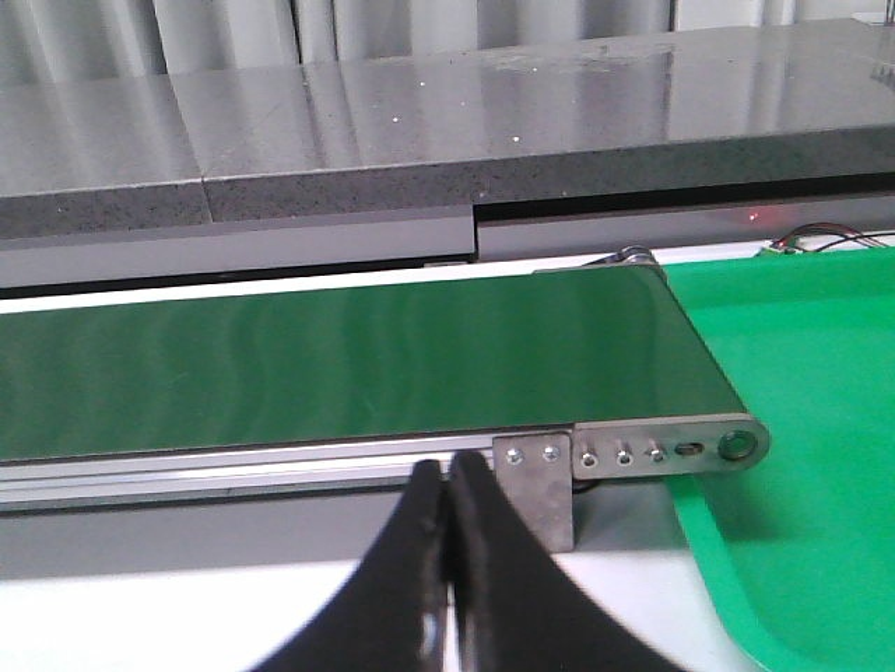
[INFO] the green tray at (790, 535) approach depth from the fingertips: 6 in
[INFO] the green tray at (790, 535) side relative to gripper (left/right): right
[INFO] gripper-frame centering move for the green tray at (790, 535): right 6 in, then down 5 in
